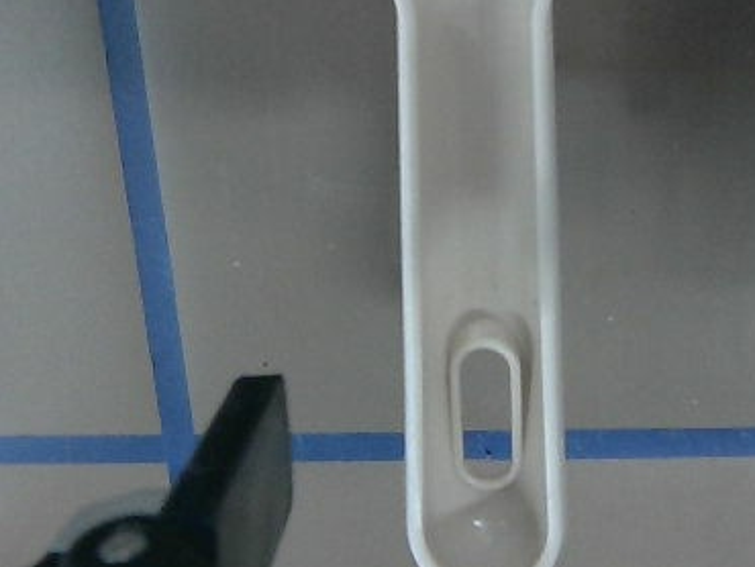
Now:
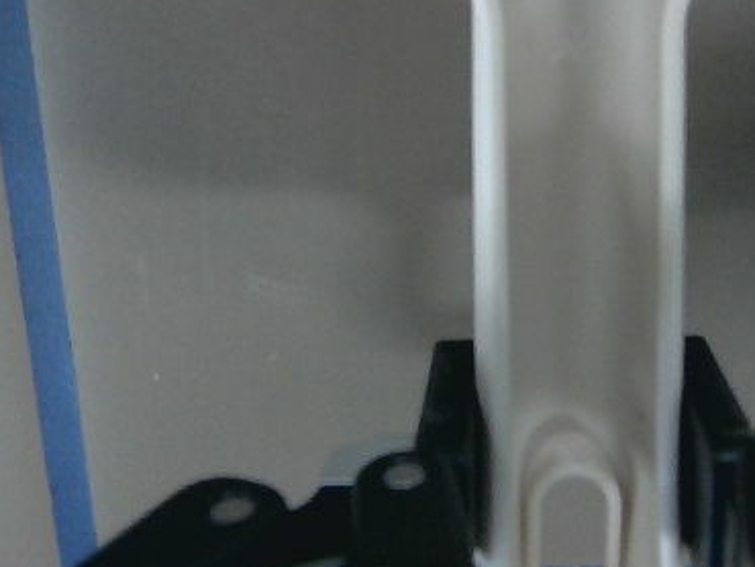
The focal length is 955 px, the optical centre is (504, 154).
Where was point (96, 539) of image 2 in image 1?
[190, 406]
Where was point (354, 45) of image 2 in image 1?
out of view
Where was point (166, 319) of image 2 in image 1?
[243, 216]
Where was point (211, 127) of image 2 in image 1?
[276, 53]
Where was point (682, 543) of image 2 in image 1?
moved
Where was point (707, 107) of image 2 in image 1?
[686, 24]
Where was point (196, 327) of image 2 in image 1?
[268, 223]
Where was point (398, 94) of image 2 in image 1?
hidden
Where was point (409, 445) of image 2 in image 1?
on the gripper
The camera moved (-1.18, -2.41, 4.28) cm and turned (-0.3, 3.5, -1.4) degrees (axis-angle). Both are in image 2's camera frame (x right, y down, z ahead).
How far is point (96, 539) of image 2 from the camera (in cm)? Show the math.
Match in image 1: (190, 406)
Lens distortion: small
With the camera's turn undone = (190, 406) rotated by (0.3, -3.5, 1.4) degrees = (118, 398)
Shift in y = 398 - 539 = -141 px
Pixels from centre = 398 - 154 = 244 px
Depth = (focal length · move down - pixels from centre · move ahead) / shift = (955 · (-2.41) - 244 · 4.28) / (-141) = (-2301.55 - 1044.32) / (-141) = -3345.87 / (-141) = 23.7 cm
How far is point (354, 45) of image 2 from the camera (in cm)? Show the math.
Match in image 1: out of view, so can't triangulate
Estimated depth ≈ 20.7 cm
